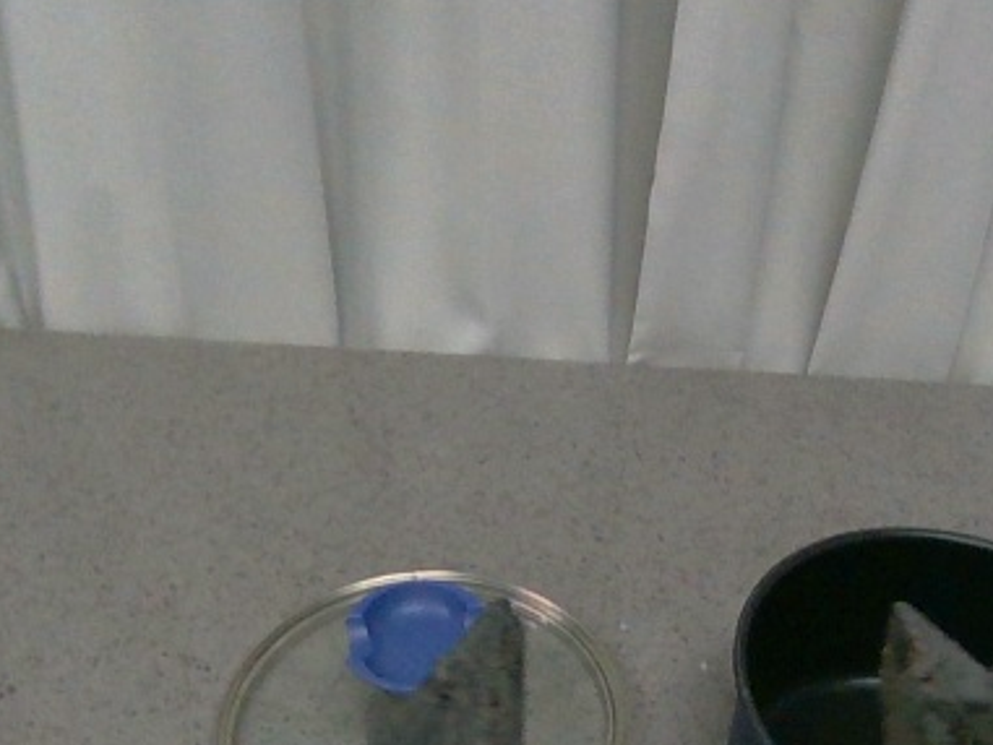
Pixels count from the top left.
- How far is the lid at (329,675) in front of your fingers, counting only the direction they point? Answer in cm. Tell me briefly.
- Close to 27.0 cm.
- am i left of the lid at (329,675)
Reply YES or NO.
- NO
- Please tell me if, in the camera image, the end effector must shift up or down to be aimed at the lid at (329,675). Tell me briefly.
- Nudge it down.
